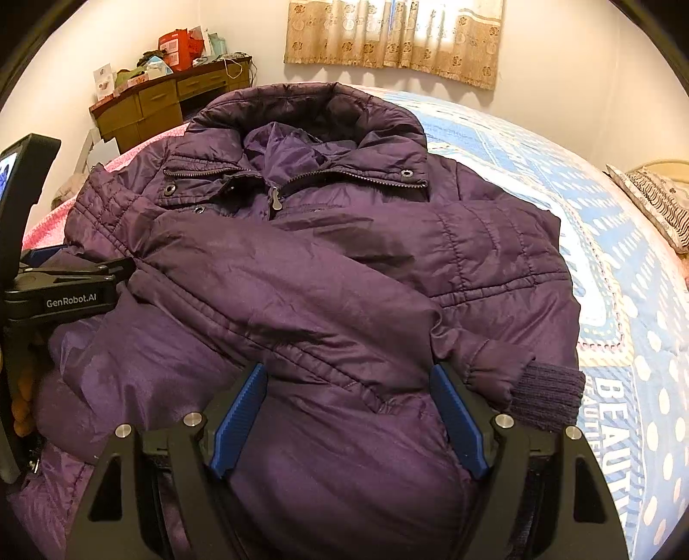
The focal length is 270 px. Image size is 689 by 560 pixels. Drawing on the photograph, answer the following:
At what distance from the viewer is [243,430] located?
7.4cm

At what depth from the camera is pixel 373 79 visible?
4.445ft

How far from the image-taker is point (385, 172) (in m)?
0.170

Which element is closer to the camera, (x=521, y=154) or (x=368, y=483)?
(x=368, y=483)

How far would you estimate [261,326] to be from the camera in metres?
0.096

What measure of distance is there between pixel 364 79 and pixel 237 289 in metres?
1.936

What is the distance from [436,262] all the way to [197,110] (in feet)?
6.528

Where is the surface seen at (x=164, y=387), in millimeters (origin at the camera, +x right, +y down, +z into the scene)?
(-71, 37, 80)

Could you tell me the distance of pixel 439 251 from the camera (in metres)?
0.116

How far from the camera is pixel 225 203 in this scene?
0.176m

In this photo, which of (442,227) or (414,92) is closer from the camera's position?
(442,227)

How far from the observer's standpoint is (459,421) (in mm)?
73

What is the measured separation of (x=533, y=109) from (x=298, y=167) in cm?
196.2

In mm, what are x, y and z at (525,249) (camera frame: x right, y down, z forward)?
(99, -24, 121)

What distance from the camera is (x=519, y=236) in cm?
12.4

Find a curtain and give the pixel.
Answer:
[396, 38]

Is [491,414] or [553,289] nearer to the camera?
[491,414]

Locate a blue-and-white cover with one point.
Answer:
(624,301)

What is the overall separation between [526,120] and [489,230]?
1.955m
